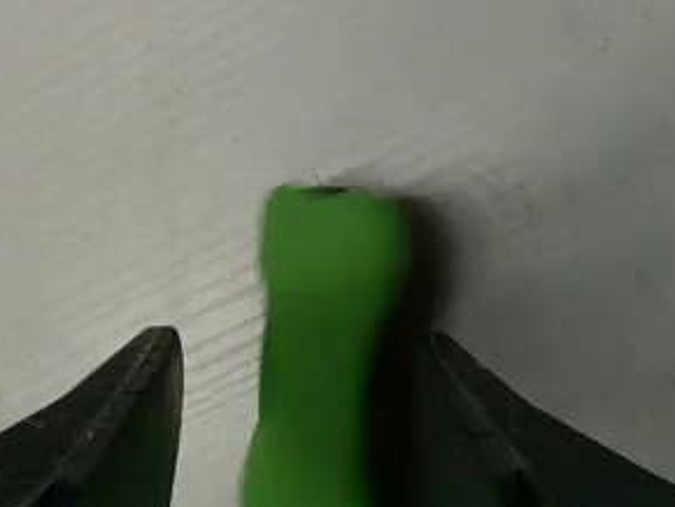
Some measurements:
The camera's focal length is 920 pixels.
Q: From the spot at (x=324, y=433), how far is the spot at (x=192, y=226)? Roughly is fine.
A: 0.07 meters
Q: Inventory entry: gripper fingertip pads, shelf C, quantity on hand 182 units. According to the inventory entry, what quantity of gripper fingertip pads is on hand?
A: 182 units
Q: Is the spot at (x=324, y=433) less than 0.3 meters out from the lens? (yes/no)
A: yes
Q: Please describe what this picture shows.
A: A smooth green object with a slightly narrowed middle lies on a pale surface between two dark gripper fingers, with a shadow along its right side.
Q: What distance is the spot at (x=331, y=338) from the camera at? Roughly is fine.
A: 0.14 meters
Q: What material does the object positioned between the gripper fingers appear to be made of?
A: Possibly plastic or foam
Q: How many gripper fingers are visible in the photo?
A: Two
